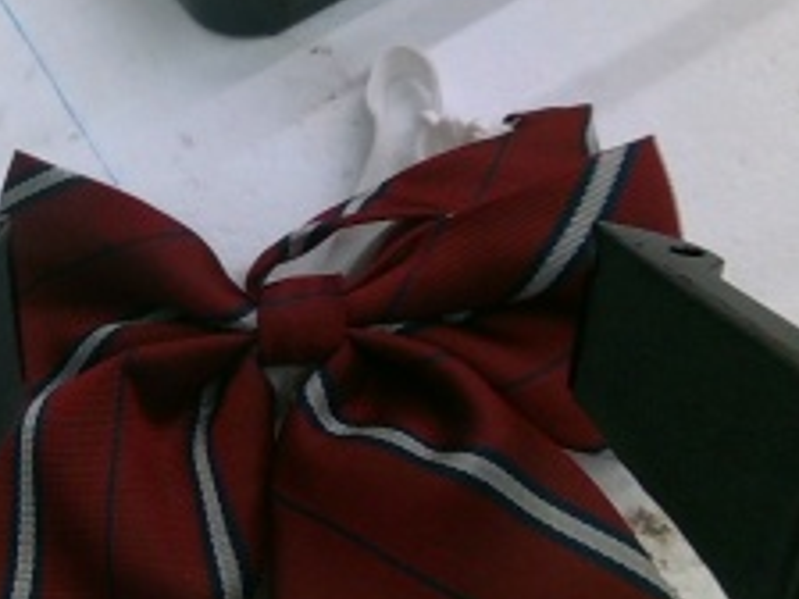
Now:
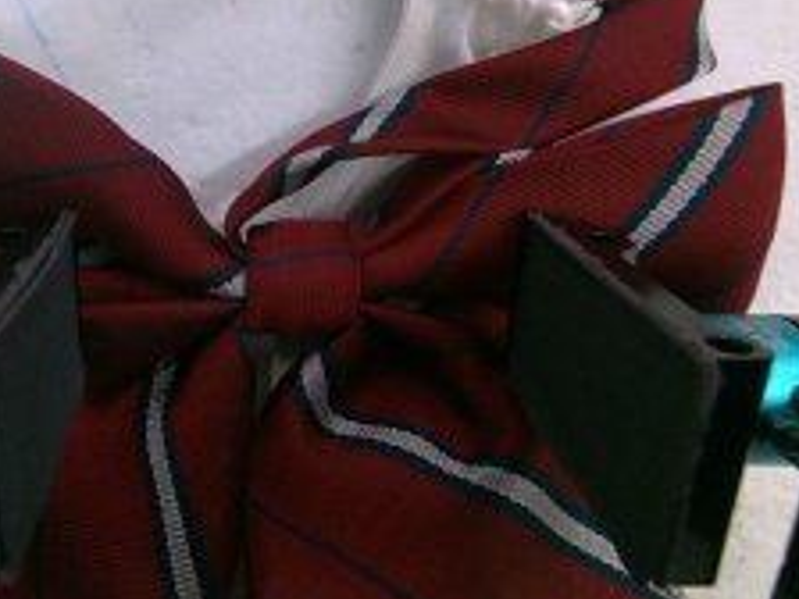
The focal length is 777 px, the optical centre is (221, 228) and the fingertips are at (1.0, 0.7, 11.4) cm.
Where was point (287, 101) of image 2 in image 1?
[295, 212]
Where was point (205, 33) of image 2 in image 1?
[233, 171]
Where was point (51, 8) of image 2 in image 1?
[122, 161]
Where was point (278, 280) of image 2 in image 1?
[281, 315]
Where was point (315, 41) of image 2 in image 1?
[313, 170]
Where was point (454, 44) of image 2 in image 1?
[412, 153]
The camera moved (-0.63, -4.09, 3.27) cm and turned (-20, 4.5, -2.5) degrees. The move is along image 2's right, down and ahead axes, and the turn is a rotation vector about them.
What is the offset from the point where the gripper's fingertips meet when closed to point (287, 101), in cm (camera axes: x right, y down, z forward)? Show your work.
Match in image 1: (295, 212)
Lens distortion: small
With the camera's turn undone = (295, 212) rotated by (20, -4.5, 2.5) degrees = (243, -70)
Disparity in y = -70 - 101 = -171 px
Pixels from centre = -70 - 228 = -298 px
Depth = (focal length · move down - pixels from centre · move ahead) / disparity = (777 · (-4.09) - (-298) · 3.27) / (-171) = (-3177.93 - (-974.46)) / (-171) = -2203.47 / (-171) = 12.9 cm
Right of the camera = (x - centre x) · depth / focal length = (287 - 221) · 12.9 / 777 = 1.1 cm
Down from the camera = (y - centre y) · depth / focal length = (101 - 228) · 12.9 / 777 = -2.1 cm
Offset = (right, down, depth) - fingertips = (1.1, -2.1, 12.9) - (1.0, 0.7, 11.4) = (0.1, -2.8, 1.5) cm
Between the fingers? no
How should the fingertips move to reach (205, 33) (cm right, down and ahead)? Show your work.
Match in image 1: (233, 171)
Lens distortion: small
With the camera's turn undone = (233, 171) rotated by (20, -4.5, 2.5) degrees = (179, -122)
Disparity in y = -122 - 33 = -155 px
Pixels from centre = -122 - 228 = -350 px
Depth = (focal length · move down - pixels from centre · move ahead) / disparity = (777 · (-4.09) - (-350) · 3.27) / (-155) = (-3177.93 - (-1144.5)) / (-155) = -2033.43 / (-155) = 13.1 cm
Right of the camera = (x - centre x) · depth / focal length = (205 - 221) · 13.1 / 777 = -0.3 cm
Down from the camera = (y - centre y) · depth / focal length = (33 - 228) · 13.1 / 777 = -3.3 cm
Offset = (right, down, depth) - fingertips = (-0.3, -3.3, 13.1) - (1.0, 0.7, 11.4) = (-1.3, -4.0, 1.7) cm
Between the fingers? no
